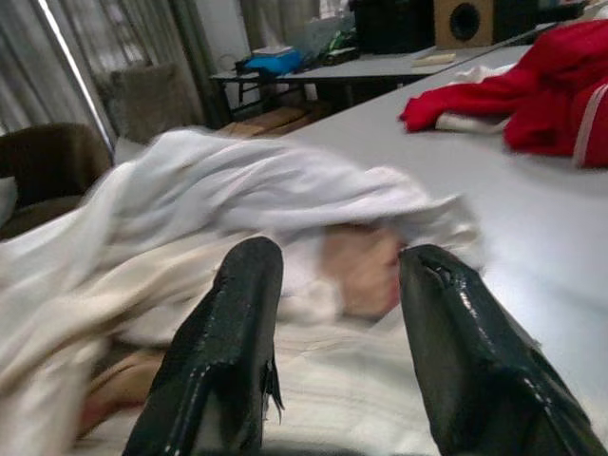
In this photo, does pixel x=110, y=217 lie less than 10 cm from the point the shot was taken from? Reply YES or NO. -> NO
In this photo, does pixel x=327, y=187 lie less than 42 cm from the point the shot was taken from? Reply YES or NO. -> YES
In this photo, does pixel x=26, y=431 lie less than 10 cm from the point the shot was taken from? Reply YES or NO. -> NO
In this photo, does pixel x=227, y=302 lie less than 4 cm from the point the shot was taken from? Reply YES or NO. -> NO
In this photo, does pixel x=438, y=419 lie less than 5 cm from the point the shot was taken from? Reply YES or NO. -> NO
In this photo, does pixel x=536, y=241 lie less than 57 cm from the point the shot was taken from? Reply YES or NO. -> YES
